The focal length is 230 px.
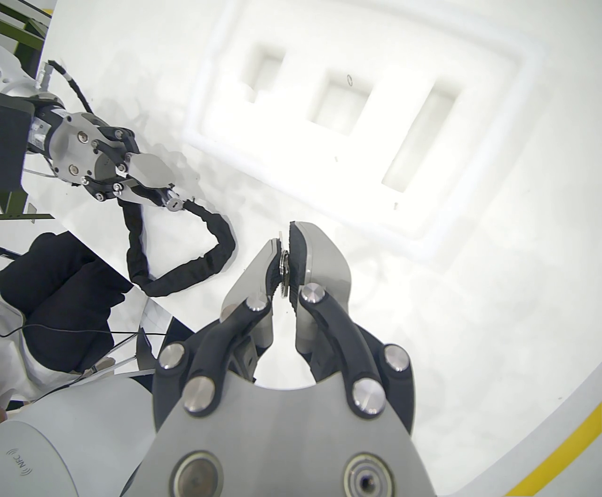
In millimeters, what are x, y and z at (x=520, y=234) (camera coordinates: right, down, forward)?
(228, -7, 205)

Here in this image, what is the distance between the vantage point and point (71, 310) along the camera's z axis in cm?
55.7

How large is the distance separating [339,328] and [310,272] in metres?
0.026

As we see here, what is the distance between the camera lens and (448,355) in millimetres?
243

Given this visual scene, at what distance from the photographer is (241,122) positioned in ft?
0.800

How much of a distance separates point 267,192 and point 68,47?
50.3 centimetres

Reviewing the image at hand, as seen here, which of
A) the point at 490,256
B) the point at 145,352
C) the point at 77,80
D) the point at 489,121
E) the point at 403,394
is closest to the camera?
the point at 403,394

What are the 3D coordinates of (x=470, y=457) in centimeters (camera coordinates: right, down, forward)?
(22.4, 27.0, 24.6)

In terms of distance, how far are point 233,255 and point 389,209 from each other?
0.210m

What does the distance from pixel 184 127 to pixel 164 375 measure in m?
0.276

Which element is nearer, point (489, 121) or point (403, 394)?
point (403, 394)

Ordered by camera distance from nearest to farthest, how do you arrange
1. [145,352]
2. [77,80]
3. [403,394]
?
[403,394] < [77,80] < [145,352]

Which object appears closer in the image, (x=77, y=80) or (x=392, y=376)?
(x=392, y=376)

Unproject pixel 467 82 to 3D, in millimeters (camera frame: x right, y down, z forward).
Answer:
(151, -136, 176)

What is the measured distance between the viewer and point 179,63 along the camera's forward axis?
0.300 meters

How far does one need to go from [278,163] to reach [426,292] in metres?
0.215

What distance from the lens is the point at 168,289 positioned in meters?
0.342

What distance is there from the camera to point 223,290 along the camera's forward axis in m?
0.330

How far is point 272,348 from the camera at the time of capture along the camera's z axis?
0.317 m

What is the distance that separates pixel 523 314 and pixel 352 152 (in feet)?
0.802

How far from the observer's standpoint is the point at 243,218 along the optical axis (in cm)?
30.3

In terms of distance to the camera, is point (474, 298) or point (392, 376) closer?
point (392, 376)

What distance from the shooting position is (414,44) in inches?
7.25
